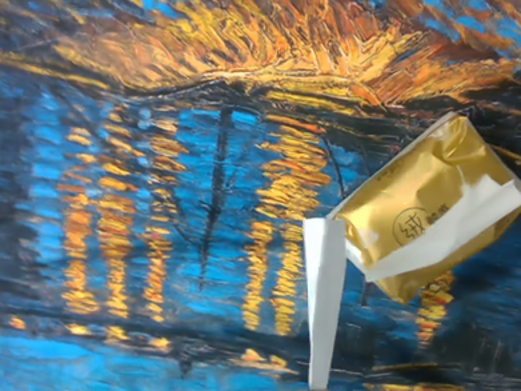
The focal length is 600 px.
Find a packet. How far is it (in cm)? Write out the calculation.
Position in the image: (439, 204)
Opposite edges: (360, 270), (496, 155)
Size in the image = sqrt((496 - 360)^2 + (270 - 155)^2) = 178 px
Real size ≈ 13.4 cm
Depth = focal length * real size / size in the image = 600 * 13.4 / 178 = 45.2 cm
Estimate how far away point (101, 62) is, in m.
0.473
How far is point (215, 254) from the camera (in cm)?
52.0
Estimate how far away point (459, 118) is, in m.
0.448
